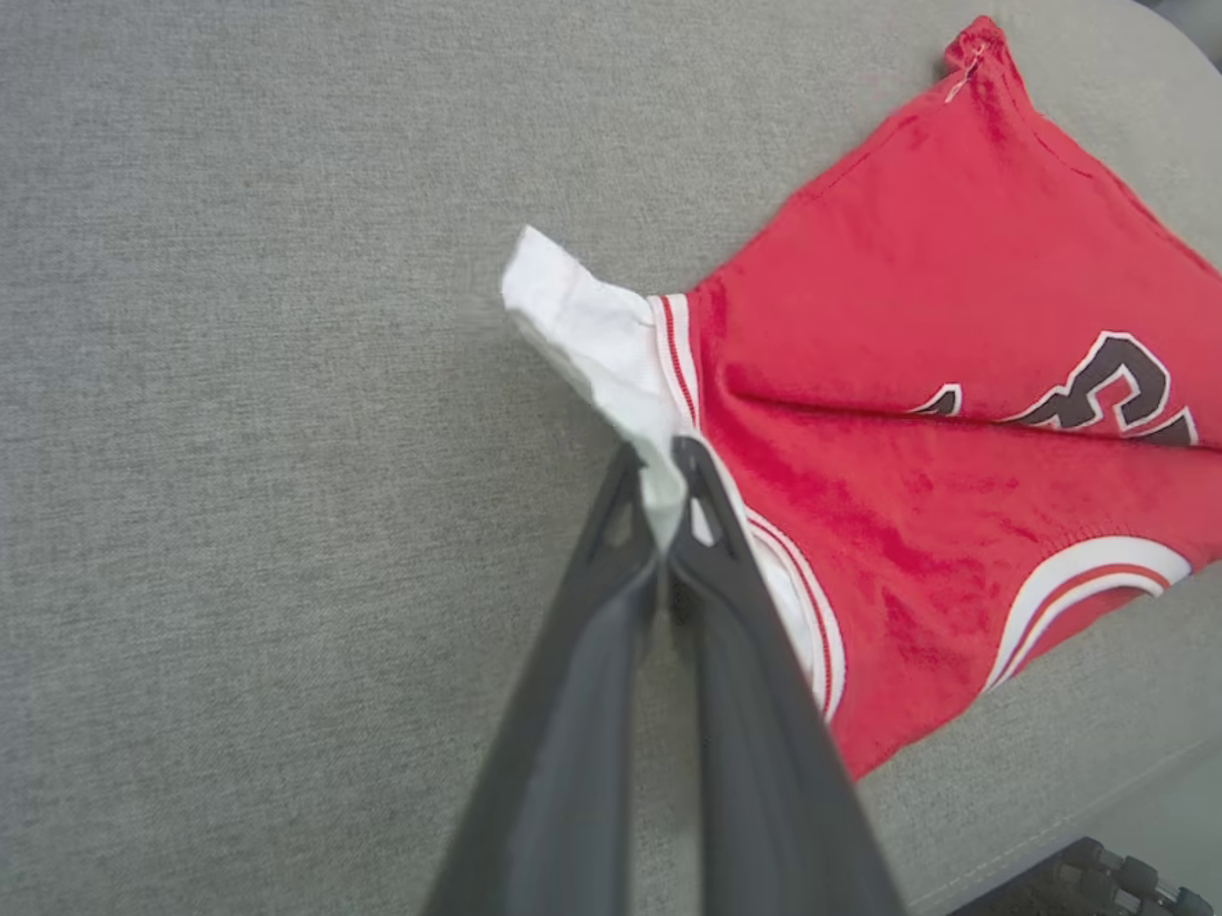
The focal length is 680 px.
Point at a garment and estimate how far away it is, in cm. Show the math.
Pixel: (1019, 425)
Endpoints: (861, 146), (1104, 611)
Apparent size = √((1104 − 861)² + (611 − 146)²) = 525 px
True size ≈ 20.4 cm
Distance from the camera = focal length × true size ÷ apparent size = 680 × 20.4 ÷ 525 = 26.4 cm
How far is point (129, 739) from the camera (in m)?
0.15
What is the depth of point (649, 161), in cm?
25.8
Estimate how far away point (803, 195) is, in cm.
26.9
